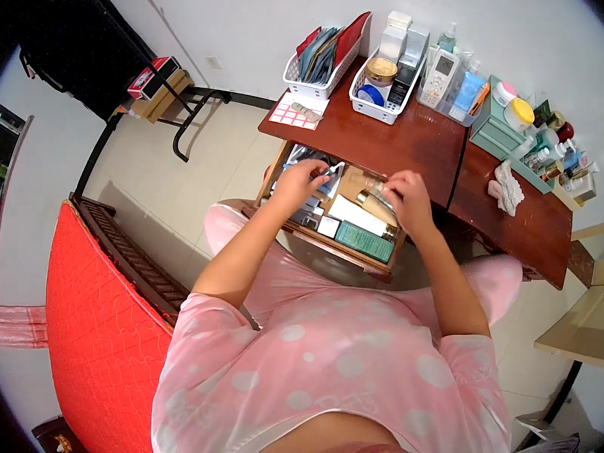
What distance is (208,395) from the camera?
0.18 meters

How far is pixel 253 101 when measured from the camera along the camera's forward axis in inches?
40.02

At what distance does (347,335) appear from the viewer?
0.904ft

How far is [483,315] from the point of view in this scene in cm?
29.7

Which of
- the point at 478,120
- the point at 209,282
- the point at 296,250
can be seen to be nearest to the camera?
the point at 209,282

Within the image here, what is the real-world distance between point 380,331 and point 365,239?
0.28 meters

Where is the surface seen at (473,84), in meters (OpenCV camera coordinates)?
(0.385, -0.336, 0.348)

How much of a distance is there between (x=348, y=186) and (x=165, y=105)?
1217 millimetres

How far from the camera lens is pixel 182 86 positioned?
3.427 ft

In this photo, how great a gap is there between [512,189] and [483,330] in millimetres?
308

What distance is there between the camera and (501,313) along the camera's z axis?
0.38 m

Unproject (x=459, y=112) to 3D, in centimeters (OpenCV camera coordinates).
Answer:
(38.1, -28.7, 42.1)

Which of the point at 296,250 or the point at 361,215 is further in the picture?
the point at 296,250

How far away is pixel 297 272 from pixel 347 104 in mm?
422

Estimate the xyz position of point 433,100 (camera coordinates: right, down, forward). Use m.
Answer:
(0.316, -0.315, 0.441)

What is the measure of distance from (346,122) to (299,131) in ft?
0.37

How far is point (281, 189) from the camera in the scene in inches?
16.40

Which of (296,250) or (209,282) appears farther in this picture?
(296,250)

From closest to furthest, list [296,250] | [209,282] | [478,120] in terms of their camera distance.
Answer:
1. [209,282]
2. [478,120]
3. [296,250]

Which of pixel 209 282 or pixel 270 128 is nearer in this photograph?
pixel 209 282

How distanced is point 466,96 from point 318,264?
0.78 meters

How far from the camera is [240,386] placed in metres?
0.20

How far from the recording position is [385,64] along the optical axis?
1.322 feet
